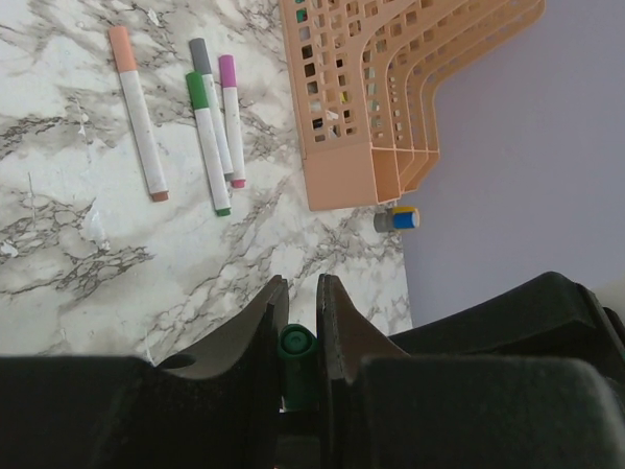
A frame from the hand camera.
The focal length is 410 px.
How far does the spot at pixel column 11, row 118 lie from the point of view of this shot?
230 mm
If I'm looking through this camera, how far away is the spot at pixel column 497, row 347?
132 mm
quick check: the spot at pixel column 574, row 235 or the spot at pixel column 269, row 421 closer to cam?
The spot at pixel column 269, row 421
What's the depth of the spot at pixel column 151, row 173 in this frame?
299 mm
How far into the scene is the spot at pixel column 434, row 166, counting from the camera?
748 mm
